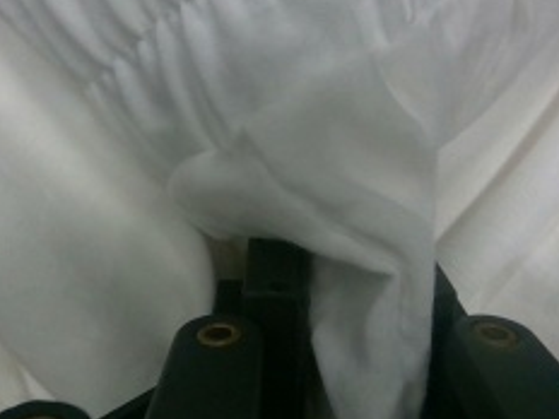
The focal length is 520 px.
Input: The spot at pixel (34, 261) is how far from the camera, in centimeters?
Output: Approx. 10.8cm
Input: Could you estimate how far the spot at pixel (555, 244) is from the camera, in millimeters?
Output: Approx. 135mm
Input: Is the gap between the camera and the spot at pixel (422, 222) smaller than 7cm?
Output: No
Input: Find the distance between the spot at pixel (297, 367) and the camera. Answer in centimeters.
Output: Approx. 8.1cm
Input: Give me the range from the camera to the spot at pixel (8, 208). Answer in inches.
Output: Approx. 4.3in
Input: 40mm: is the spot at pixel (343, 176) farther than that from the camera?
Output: Yes
